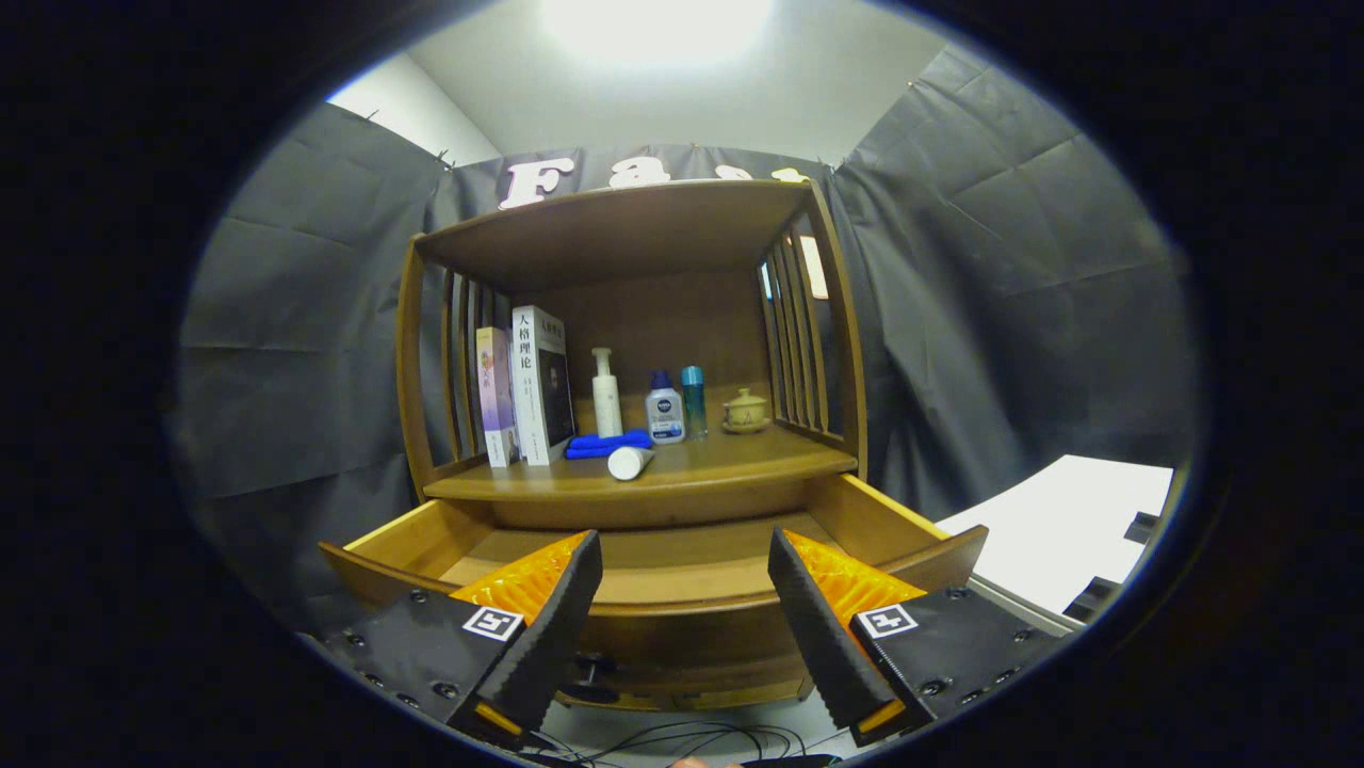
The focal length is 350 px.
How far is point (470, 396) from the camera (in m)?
0.48
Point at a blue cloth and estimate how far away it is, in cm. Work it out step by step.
Position in the image: (589, 446)
Edges: (567, 448), (651, 439)
Apparent span = √((651 − 567)² + (448 − 439)²) = 84 px
Actual span ≈ 13.2 cm
Distance from the camera = focal length × actual span ÷ apparent span = 350 × 13.2 ÷ 84 = 55.0 cm
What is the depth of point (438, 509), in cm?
32.7
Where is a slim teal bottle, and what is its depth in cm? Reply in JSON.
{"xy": [694, 385], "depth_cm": 59.0}
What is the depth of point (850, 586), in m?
0.09
